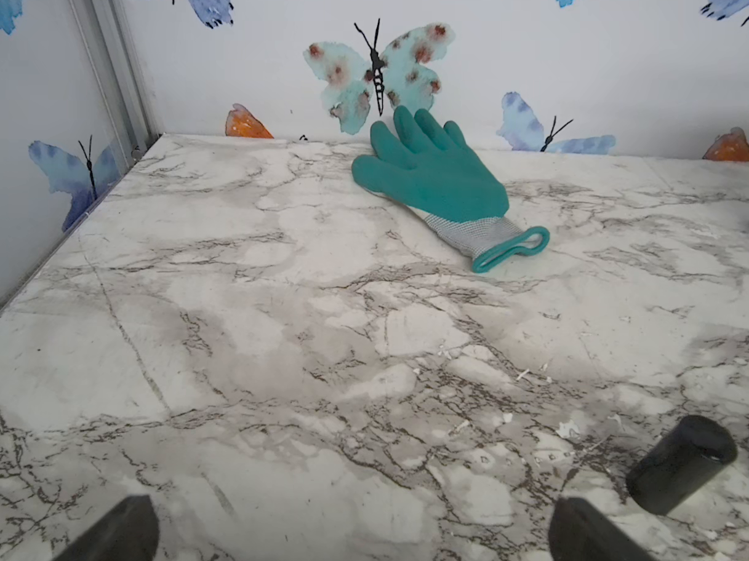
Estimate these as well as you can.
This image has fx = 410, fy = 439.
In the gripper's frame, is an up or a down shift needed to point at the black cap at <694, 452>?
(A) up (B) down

B

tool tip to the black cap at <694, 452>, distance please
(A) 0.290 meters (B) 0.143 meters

B

